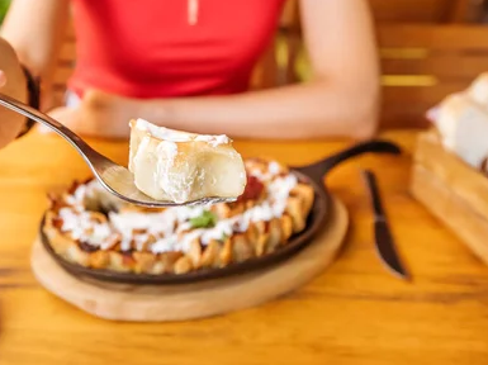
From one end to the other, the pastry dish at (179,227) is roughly 19.4 cm.
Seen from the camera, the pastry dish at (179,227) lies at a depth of 66.6 cm.
